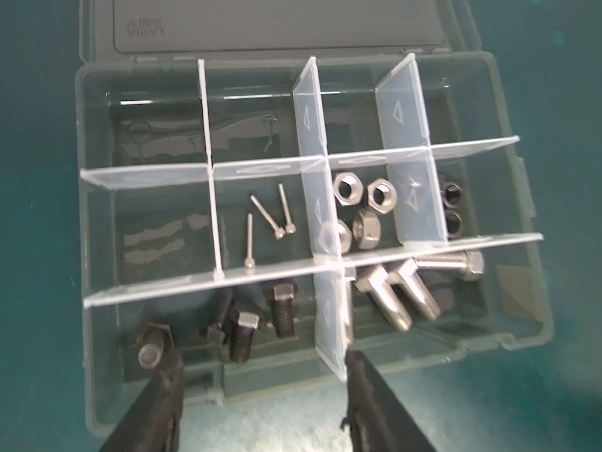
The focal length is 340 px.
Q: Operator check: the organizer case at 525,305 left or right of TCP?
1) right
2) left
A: 1
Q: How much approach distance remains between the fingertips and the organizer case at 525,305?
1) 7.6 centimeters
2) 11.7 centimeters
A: 2
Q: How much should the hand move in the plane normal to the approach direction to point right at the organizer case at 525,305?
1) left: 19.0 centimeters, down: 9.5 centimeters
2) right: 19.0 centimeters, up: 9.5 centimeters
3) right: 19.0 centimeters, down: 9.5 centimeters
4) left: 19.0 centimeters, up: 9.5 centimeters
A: 3
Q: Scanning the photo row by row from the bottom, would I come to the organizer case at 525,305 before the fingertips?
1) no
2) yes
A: 1
